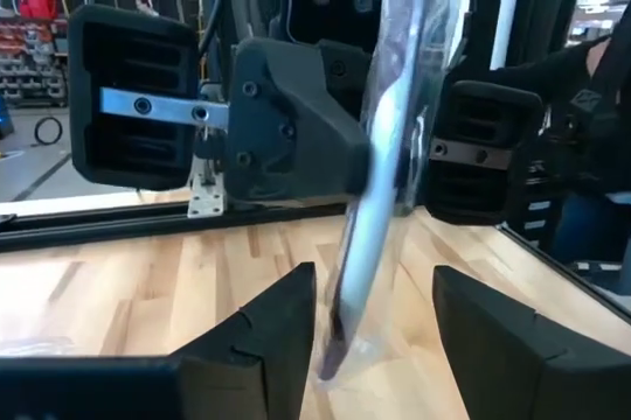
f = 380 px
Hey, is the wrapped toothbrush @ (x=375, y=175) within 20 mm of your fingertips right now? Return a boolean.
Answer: False
